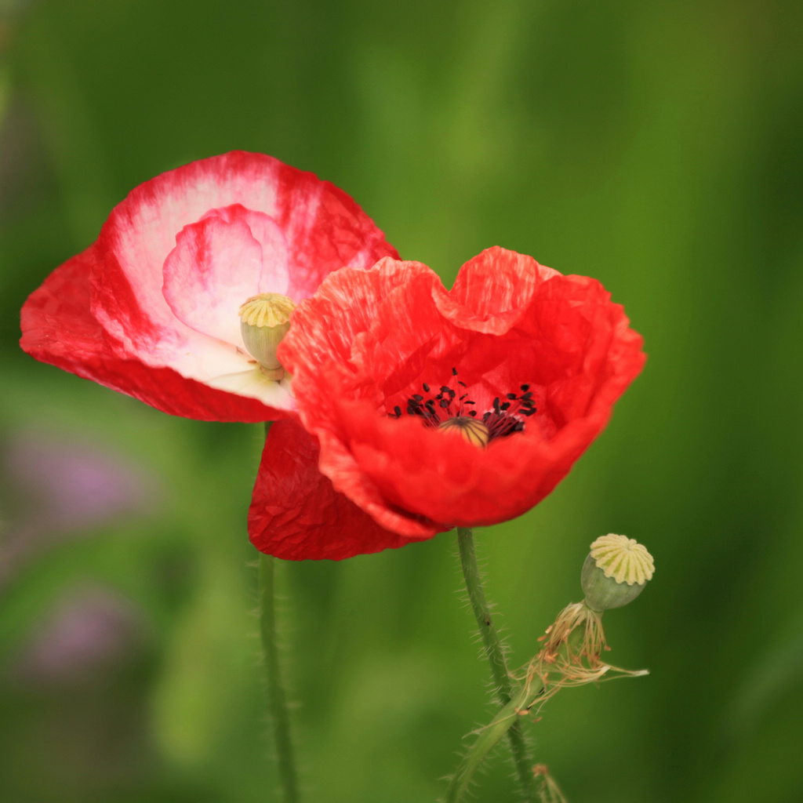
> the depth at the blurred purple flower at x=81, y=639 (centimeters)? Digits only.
32.8
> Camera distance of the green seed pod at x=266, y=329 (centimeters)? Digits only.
22.5
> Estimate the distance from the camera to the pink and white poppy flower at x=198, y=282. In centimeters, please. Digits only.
23.5
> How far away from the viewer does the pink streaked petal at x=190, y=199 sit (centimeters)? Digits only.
23.8
